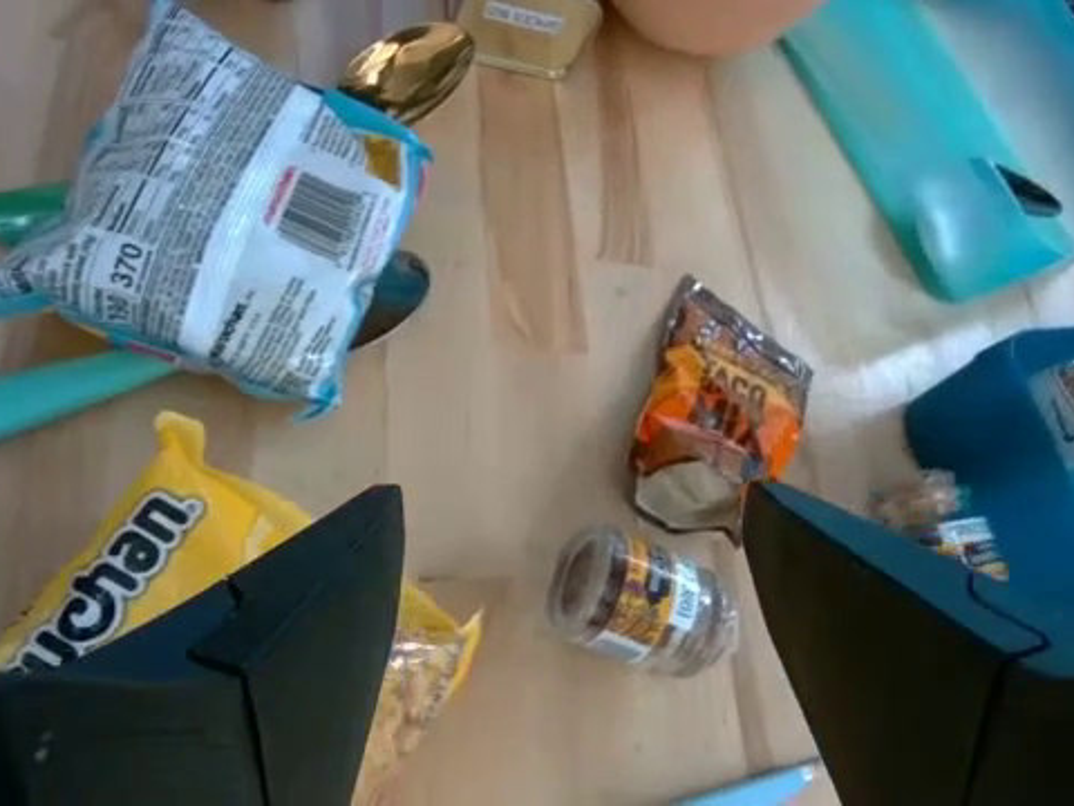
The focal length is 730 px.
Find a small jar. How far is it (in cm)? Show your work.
Location: (643, 603)
Edges: (553, 573), (738, 634)
Size in pixels = sqrt((738 - 553)**2 + (634 - 573)**2) = 195 px
Real size ~ 6.6 cm
Depth = focal length * real size / size in pixels = 730 * 6.6 / 195 = 24.7 cm
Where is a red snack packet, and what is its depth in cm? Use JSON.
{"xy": [717, 415], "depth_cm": 29.5}
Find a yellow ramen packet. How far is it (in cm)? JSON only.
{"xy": [148, 569], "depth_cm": 18.3}
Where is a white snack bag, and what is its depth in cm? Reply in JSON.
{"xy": [224, 213], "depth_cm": 21.3}
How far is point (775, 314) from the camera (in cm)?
36.2
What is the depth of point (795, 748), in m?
0.278
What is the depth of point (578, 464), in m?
0.290
